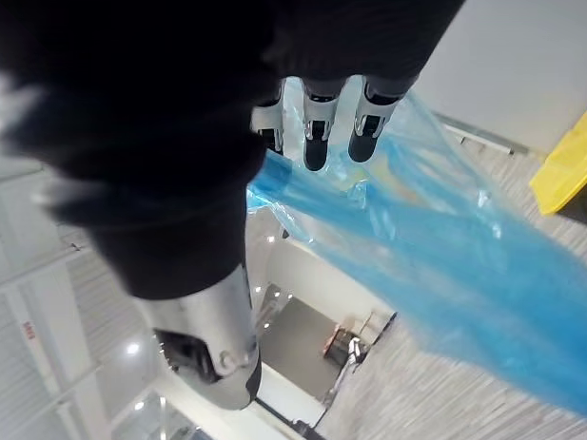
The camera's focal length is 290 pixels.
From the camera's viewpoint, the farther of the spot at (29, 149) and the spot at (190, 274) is the spot at (190, 274).
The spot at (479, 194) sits 6.2 in from the camera.
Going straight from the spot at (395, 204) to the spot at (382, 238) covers 0.8 in.
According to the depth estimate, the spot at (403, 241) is 6.2 in from the camera.
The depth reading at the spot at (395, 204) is 6.2 in.
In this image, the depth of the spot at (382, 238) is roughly 6.2 in.
